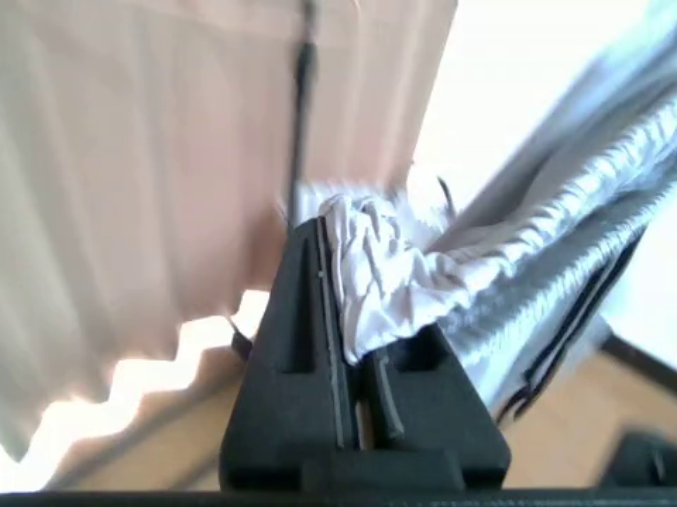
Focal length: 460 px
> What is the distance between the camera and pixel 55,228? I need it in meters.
Roughly 0.693 meters from the viewpoint.
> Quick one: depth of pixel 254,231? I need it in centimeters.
It's about 108.2 centimeters away.
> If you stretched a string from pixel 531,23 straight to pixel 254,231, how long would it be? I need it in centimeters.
Looks like 88.1 centimeters.
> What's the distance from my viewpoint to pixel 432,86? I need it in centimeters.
I'd estimate 137.0 centimeters.
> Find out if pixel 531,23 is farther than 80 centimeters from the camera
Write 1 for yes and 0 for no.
1
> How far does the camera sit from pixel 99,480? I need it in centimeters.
I'd estimate 89.8 centimeters.
